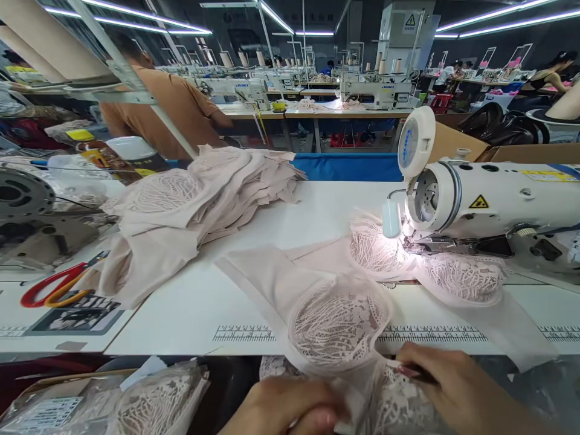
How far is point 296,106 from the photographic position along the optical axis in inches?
61.73

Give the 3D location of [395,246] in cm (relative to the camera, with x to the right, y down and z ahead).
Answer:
(20.7, 7.7, 33.7)

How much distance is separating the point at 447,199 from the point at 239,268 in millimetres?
381

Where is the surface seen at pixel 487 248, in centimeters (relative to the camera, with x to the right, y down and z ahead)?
(43.4, 9.3, 32.3)

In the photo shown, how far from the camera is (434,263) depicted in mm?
304

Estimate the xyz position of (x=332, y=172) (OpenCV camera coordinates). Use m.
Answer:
(0.190, -0.266, 0.823)

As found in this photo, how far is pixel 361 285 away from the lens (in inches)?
12.14

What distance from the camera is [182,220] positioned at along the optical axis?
381mm

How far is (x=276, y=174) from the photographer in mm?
512

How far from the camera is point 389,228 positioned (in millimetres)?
257

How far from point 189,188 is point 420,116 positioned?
395 mm

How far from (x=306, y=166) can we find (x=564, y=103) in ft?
2.432

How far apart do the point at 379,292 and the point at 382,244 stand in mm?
114

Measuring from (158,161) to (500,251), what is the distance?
2.702 ft

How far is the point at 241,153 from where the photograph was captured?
1.593 feet

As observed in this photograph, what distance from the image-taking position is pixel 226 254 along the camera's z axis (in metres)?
0.434

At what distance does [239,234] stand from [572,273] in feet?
2.205

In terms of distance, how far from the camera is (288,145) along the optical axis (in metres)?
2.084
